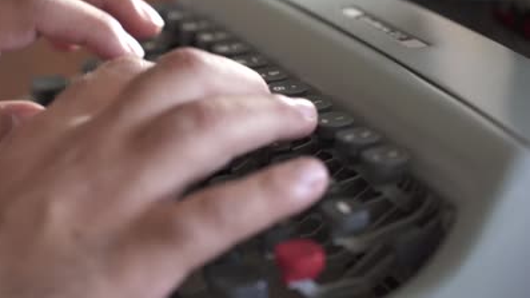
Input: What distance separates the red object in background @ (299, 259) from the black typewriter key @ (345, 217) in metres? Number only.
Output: 0.018
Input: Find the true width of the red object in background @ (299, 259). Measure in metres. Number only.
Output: 0.013
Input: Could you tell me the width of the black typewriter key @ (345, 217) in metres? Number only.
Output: 0.014
